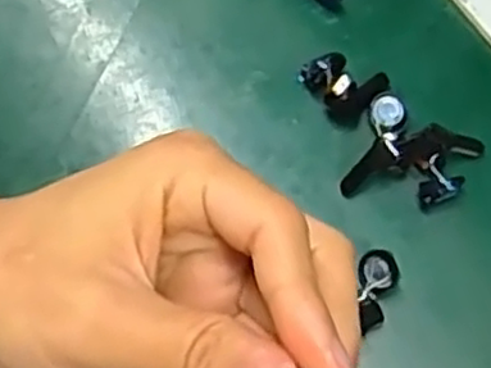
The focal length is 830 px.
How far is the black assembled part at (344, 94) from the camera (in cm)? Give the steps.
Endpoints: (303, 65), (360, 118)
Physical size ≈ 3.2 cm
Size in pixels = √((360 - 303)² + (118 - 65)²) = 78 px
Distance from the camera = focal length · physical size / size in pixels = 830 · 3.2 / 78 = 34.1 cm
